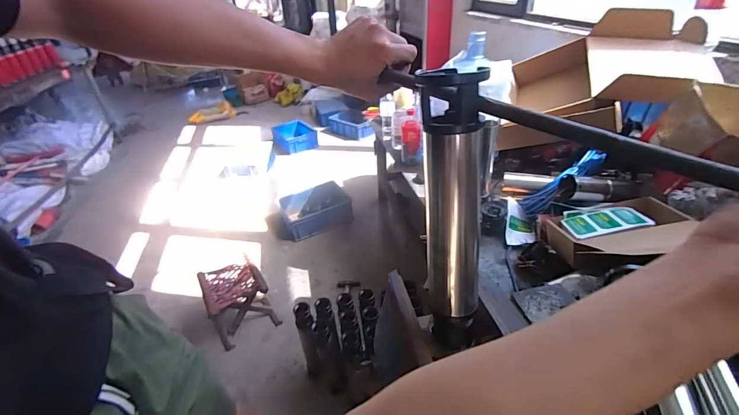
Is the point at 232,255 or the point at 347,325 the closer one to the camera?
the point at 347,325

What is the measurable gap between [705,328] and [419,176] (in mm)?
1204

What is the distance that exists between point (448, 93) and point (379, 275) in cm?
153.3

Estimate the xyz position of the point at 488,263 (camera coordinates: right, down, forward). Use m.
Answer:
(0.334, 0.157, 1.006)

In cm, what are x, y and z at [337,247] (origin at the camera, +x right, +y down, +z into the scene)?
(-18.4, 22.8, 203.8)

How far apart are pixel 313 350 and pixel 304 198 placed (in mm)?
1378

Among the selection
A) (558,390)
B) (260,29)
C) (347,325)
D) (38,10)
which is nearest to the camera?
(558,390)

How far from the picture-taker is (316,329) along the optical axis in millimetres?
1156

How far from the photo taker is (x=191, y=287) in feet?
6.259

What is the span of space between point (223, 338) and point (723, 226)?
1.730m

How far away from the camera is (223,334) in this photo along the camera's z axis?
161.2 cm

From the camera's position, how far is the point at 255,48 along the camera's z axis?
1.278ft

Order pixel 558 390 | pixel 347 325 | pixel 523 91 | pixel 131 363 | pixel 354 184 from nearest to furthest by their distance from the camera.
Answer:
1. pixel 558 390
2. pixel 131 363
3. pixel 347 325
4. pixel 523 91
5. pixel 354 184

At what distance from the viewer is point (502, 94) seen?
1253 mm

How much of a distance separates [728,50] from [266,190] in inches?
101.47

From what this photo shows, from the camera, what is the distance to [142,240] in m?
2.305

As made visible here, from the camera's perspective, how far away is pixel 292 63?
417 millimetres

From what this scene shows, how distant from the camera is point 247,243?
2.173 meters

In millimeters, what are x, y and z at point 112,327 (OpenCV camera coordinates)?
(-378, 177, 528)

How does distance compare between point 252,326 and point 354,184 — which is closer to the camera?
point 252,326

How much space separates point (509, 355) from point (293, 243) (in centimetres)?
198.4

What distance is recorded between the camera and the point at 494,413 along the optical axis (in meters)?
0.188

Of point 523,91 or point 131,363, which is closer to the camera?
point 131,363
